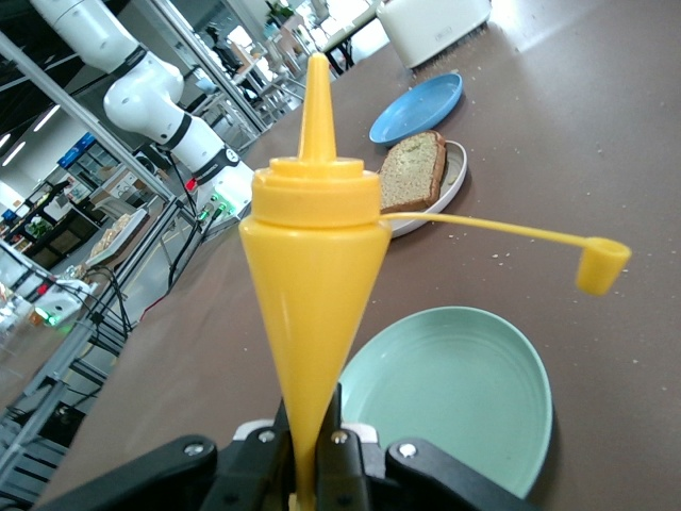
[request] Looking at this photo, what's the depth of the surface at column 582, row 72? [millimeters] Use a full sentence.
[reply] The camera is separated from the surface at column 582, row 72 by 562 mm.
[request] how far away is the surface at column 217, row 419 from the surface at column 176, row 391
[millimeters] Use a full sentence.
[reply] Measured point to point, the surface at column 176, row 391 and the surface at column 217, row 419 are 153 mm apart.
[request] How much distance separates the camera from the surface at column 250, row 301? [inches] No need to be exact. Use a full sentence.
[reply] The z-distance from the camera to the surface at column 250, row 301 is 27 in.
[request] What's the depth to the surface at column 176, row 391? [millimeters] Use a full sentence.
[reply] The depth of the surface at column 176, row 391 is 634 mm.
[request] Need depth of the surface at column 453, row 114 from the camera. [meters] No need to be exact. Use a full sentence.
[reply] In camera coordinates, the surface at column 453, row 114 has a depth of 0.72 m.
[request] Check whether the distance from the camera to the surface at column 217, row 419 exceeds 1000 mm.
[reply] no
